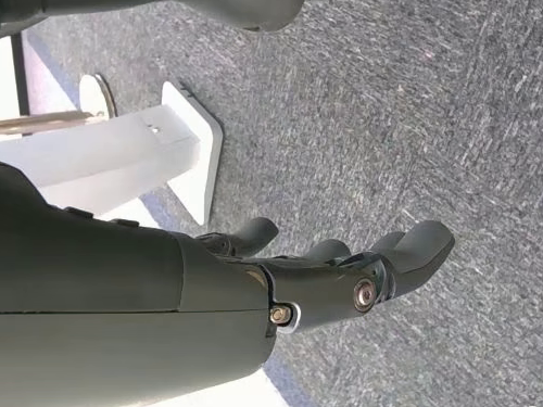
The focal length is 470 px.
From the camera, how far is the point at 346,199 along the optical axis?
0.827 metres

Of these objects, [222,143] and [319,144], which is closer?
[319,144]

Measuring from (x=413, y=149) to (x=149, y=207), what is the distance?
3.695 ft

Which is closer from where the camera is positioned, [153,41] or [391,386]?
[391,386]

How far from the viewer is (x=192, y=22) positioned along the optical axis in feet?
3.699

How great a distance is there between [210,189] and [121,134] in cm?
25.1

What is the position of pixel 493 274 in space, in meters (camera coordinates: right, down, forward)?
(0.305, 0.097, 0.616)

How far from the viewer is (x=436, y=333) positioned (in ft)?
2.381

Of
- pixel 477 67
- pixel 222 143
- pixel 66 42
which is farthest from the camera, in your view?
pixel 66 42

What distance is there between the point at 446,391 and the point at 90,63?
5.421ft

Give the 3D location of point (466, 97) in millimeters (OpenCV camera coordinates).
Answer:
(257, -140, 590)

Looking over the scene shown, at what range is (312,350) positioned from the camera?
1027 millimetres

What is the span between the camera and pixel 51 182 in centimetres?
102.0

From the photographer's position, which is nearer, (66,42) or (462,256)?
(462,256)

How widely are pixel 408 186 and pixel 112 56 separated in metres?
1.258

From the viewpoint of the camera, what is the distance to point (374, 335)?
85.2cm

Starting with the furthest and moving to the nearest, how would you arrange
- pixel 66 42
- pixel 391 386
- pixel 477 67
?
1. pixel 66 42
2. pixel 391 386
3. pixel 477 67

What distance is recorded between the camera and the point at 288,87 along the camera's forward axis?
0.889 meters

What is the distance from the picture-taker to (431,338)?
737 millimetres

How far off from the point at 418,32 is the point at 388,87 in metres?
0.094

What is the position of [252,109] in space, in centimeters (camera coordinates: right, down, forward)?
(-3.8, -20.3, 100.6)

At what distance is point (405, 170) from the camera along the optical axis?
2.306 feet

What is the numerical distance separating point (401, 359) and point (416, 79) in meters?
0.478
